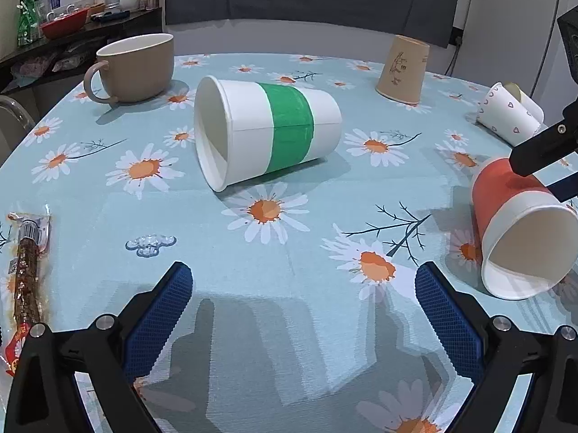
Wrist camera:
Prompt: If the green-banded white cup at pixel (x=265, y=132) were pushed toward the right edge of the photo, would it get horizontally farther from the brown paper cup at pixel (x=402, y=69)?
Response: no

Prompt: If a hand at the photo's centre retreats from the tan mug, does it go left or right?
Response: right

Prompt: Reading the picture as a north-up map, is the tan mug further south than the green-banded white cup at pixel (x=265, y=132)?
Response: no

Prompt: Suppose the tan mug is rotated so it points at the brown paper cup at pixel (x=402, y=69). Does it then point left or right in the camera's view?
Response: right

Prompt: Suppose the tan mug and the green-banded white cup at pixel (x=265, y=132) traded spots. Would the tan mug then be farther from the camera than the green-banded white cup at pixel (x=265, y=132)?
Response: no

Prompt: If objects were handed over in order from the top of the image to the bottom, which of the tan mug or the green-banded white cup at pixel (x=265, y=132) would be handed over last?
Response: the green-banded white cup

